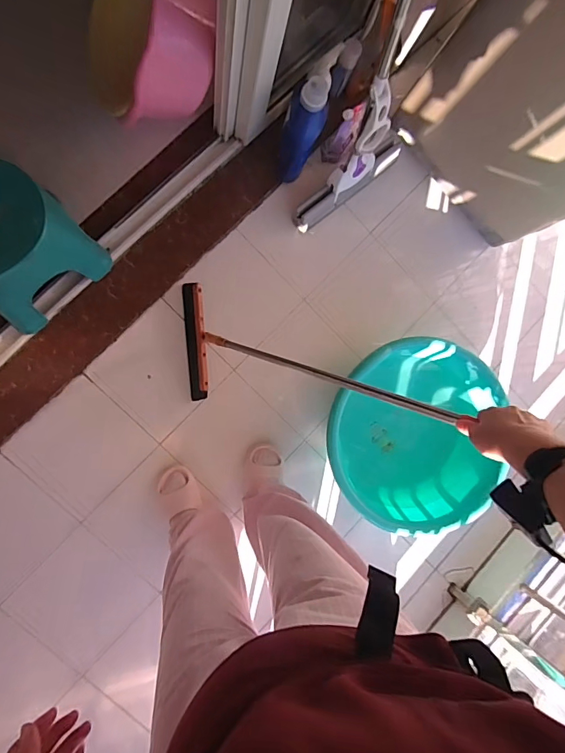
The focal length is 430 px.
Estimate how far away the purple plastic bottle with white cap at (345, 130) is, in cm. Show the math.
Edges: (365, 101), (327, 163)
Physical span ≈ 19.8 cm
Span in the image = √((365 - 327)² + (163 - 101)²) = 73 px
Depth = focal length × physical span / span in the image = 430 × 19.8 / 73 = 116.6 cm
